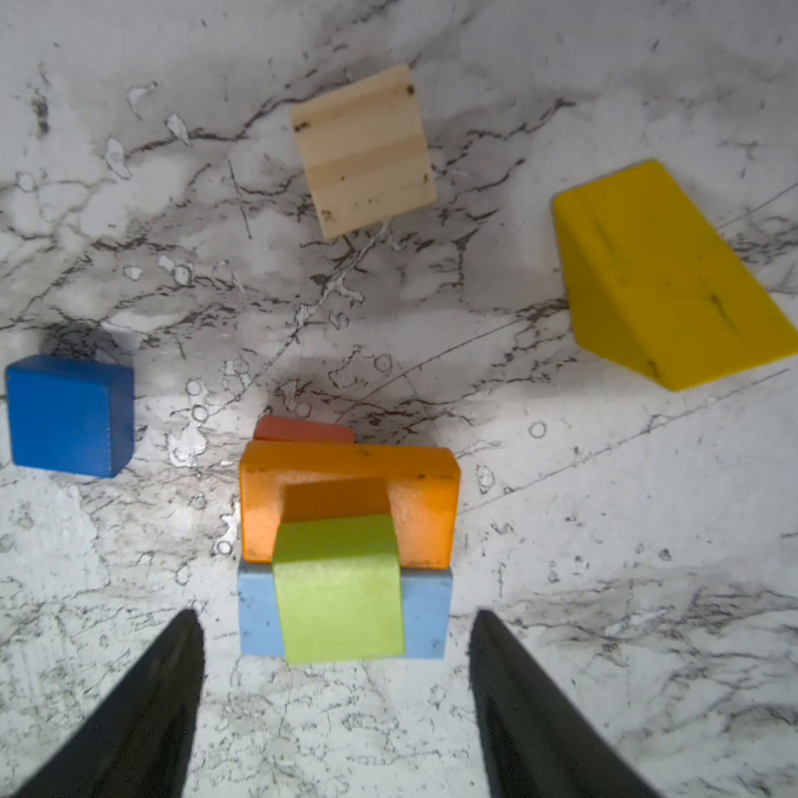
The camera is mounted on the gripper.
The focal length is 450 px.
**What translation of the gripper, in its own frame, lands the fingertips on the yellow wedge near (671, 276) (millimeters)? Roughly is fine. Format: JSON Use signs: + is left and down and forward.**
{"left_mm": -79, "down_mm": -62, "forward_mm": 41}

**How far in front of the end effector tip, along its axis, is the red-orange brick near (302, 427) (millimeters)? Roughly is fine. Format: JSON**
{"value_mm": 55}

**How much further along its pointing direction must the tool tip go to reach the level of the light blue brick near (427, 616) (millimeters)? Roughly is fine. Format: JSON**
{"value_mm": 24}

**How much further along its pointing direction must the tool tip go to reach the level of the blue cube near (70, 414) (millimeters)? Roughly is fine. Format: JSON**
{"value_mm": 49}

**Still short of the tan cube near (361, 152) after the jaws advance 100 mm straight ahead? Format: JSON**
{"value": false}

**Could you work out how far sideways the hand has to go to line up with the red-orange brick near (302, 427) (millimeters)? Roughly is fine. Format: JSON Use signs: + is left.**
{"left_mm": 10}

